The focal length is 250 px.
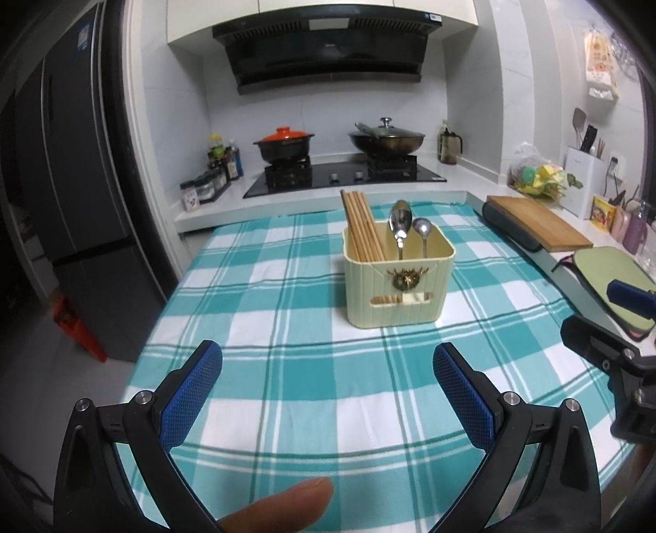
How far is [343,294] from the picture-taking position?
18.12 inches

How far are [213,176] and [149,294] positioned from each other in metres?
0.55

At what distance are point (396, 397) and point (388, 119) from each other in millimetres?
990

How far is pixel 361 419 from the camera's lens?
0.27m

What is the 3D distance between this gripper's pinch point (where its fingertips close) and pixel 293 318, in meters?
0.30

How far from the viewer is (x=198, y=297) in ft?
1.60

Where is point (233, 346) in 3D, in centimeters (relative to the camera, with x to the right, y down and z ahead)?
(-14.9, 12.0, 37.6)

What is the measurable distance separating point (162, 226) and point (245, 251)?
351 millimetres

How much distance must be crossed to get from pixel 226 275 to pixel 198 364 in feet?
1.61

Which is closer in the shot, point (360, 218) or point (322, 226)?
point (360, 218)

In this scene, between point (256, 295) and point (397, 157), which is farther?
point (397, 157)

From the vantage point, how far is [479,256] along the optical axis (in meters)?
0.51

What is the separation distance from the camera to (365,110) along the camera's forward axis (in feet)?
3.52

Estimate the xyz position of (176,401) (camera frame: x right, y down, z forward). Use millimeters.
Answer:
(-50, 44, 66)

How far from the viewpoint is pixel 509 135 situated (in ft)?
2.25

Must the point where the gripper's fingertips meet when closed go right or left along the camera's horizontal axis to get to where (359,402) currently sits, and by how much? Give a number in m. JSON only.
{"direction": "right", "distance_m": 0.043}

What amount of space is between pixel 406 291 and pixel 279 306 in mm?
225

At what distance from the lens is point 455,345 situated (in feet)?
1.10

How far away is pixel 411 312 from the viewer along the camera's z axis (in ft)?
1.20

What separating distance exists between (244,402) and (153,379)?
176mm

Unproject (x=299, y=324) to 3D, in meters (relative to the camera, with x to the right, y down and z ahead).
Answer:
(-0.044, 0.088, 0.407)

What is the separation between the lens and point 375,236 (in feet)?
1.34

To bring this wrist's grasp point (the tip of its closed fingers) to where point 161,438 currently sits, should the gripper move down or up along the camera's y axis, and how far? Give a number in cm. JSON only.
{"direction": "down", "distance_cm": 1.7}

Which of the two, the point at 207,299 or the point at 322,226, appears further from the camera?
the point at 322,226

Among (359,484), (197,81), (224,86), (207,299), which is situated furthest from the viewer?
(224,86)

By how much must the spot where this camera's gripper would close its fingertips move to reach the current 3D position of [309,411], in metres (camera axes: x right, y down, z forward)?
(-0.020, 0.139, 0.149)

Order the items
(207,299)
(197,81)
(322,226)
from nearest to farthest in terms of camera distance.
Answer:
(207,299)
(322,226)
(197,81)
